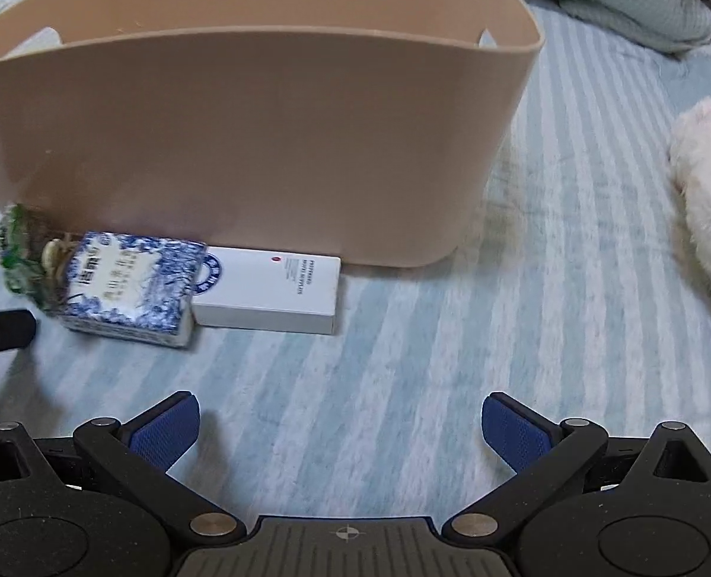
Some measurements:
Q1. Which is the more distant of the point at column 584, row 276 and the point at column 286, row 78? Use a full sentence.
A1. Of the point at column 584, row 276 and the point at column 286, row 78, the one with the larger depth is the point at column 584, row 276.

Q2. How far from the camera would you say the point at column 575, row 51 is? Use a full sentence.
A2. The depth of the point at column 575, row 51 is 424 mm.

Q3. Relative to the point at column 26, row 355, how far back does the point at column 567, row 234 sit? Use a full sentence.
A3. The point at column 567, row 234 is more remote from the camera than the point at column 26, row 355 by 71 mm.

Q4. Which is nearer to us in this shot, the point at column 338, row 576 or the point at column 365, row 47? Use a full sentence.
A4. Depth-wise, of the point at column 338, row 576 and the point at column 365, row 47, the nearer is the point at column 338, row 576.

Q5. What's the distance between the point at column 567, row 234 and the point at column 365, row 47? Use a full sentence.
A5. The vector from the point at column 567, row 234 to the point at column 365, row 47 has a length of 174 mm.

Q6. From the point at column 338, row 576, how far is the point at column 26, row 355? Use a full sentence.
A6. The actual distance between the point at column 338, row 576 and the point at column 26, row 355 is close to 188 mm.

